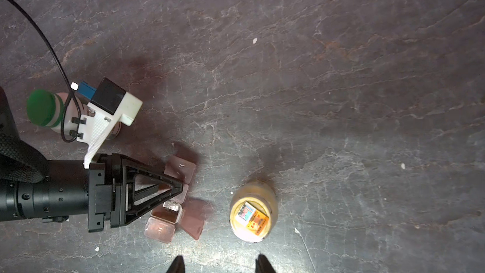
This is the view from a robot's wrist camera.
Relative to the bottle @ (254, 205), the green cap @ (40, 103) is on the left in the image.
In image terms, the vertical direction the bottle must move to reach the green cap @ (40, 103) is up.
